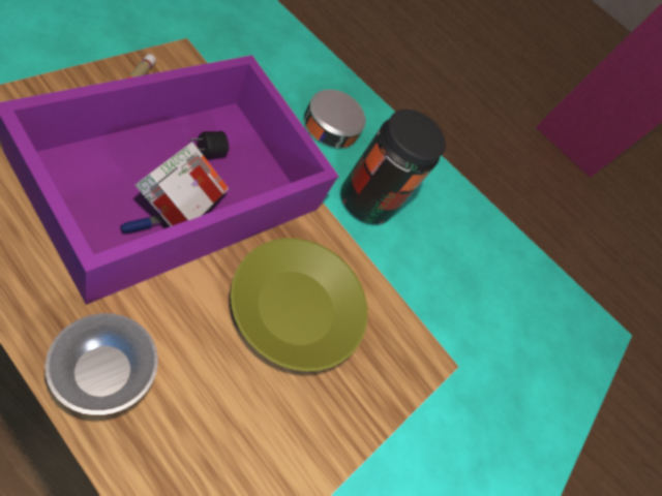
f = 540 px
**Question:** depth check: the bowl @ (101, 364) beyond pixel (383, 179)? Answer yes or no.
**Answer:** No

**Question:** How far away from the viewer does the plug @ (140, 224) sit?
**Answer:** 58 centimeters

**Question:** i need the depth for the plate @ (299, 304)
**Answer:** 62 centimeters

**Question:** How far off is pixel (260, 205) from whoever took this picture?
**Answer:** 58 centimeters

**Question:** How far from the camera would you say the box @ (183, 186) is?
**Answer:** 58 centimeters

